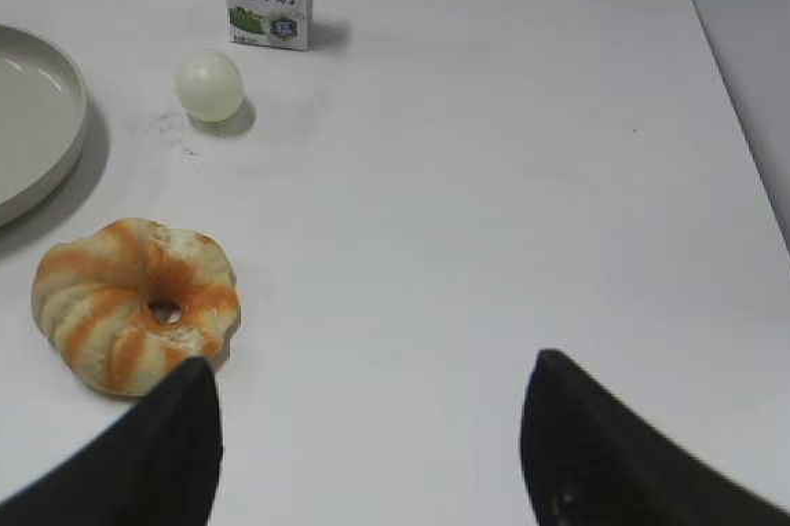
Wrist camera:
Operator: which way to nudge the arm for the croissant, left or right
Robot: Left
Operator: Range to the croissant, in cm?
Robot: 34.9 cm
